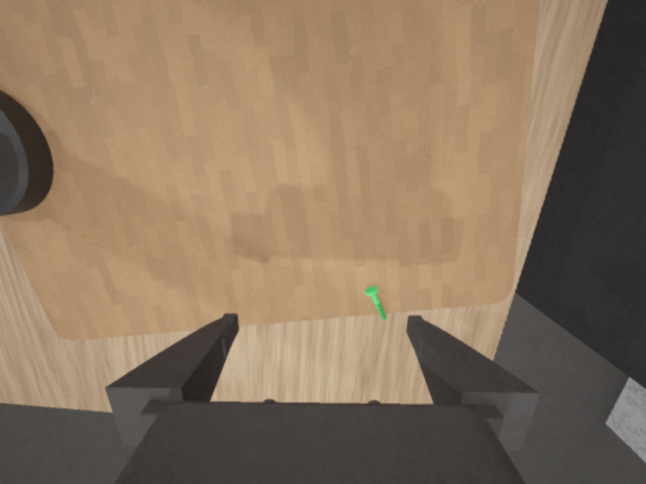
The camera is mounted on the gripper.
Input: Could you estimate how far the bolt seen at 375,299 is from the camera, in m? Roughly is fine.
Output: 0.21
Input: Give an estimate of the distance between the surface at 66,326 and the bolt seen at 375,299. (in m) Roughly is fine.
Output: 0.27
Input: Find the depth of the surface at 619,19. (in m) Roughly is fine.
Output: 0.43
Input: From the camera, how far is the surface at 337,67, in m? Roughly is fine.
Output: 0.17
